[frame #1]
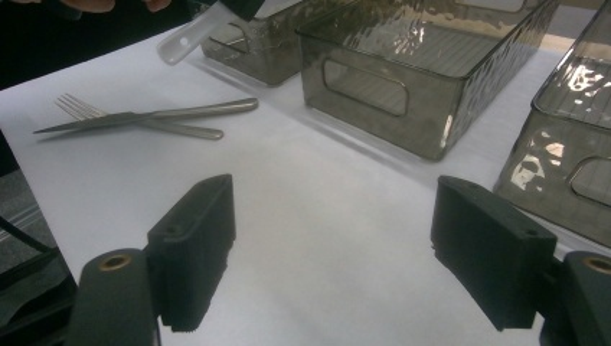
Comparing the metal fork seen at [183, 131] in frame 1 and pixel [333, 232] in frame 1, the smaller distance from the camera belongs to pixel [333, 232] in frame 1.
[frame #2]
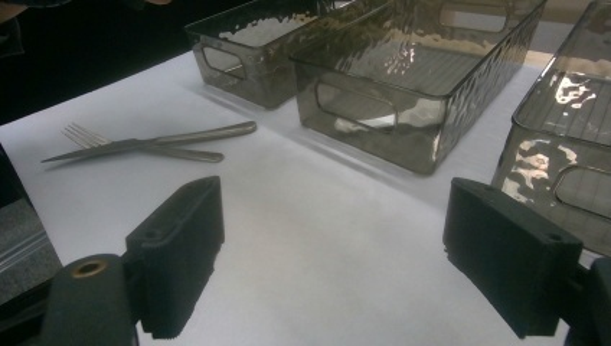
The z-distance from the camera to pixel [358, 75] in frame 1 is 10in.
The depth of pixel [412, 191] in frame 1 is 9in.
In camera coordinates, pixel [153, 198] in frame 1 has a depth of 10in.
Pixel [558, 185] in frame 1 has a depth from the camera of 7in.
